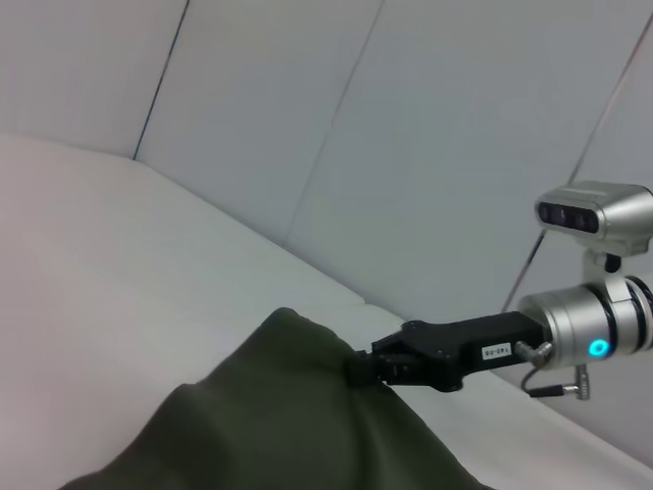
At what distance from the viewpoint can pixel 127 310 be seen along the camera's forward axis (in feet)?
1.915

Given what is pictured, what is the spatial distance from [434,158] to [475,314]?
24.6 cm

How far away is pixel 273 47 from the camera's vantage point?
1.101 meters

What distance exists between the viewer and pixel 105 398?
43.5 centimetres

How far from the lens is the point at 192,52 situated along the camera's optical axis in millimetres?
1185

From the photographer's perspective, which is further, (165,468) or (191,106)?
(191,106)

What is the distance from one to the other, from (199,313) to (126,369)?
17.1 centimetres

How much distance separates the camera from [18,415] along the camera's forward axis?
1.249ft

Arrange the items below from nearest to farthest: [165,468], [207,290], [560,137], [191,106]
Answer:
[165,468] → [207,290] → [560,137] → [191,106]

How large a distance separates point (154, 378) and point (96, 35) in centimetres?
78.2

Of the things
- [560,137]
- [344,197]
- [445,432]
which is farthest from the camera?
[344,197]

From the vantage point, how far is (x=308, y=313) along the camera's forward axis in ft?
2.618

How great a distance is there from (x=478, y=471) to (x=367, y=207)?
1.717 feet

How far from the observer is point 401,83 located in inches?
38.75

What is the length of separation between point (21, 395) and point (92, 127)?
0.834m

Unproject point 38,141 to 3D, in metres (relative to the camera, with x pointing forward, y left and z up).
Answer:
(1.051, 0.472, 0.181)

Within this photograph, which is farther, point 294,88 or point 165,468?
point 294,88

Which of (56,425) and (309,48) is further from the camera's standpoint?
(309,48)

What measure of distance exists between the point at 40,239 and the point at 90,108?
1.736 ft

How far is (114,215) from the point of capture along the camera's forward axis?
2.791 ft

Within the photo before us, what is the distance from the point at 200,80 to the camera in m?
1.179

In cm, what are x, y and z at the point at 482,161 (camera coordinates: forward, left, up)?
(92.0, -23.9, 12.9)

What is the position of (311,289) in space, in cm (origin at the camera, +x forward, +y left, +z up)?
(91.3, 1.3, -5.9)
